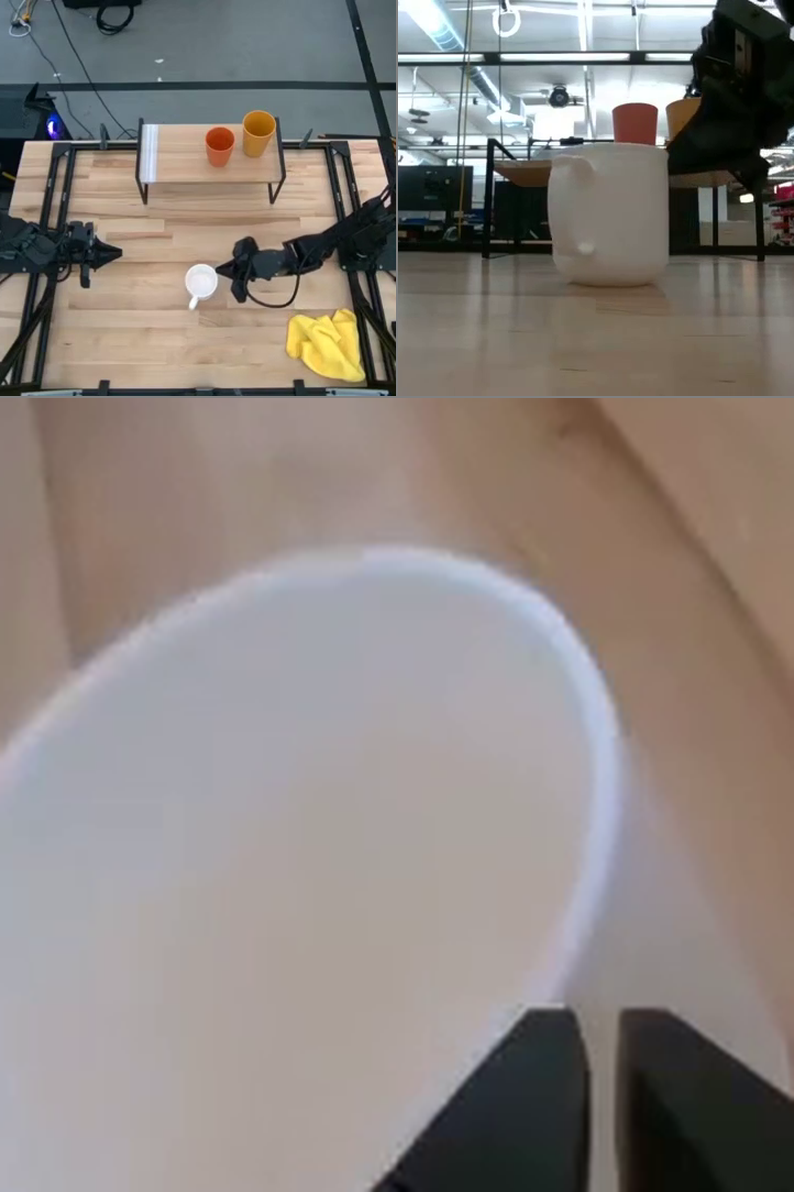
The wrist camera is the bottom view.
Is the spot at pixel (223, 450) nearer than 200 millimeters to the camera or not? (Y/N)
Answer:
N
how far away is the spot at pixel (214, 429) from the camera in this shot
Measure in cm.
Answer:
It's 37.1 centimeters away.
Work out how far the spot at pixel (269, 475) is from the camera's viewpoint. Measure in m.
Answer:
It's 0.346 meters away.
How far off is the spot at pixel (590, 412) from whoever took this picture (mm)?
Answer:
It's 304 millimeters away.
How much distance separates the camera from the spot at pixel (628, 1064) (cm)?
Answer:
I'd say 9.6 centimeters.
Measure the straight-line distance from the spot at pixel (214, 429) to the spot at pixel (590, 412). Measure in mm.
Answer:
The distance is about 114 millimeters.
